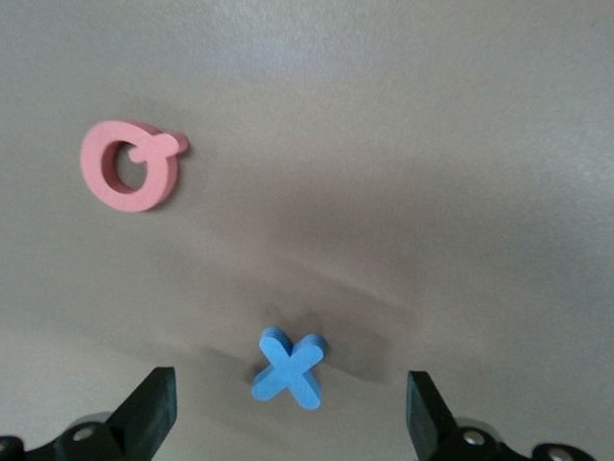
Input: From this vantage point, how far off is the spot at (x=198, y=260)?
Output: 15.6 cm
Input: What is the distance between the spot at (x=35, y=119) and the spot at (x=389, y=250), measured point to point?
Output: 13.9 cm
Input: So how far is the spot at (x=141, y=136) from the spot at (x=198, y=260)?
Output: 5.0 cm
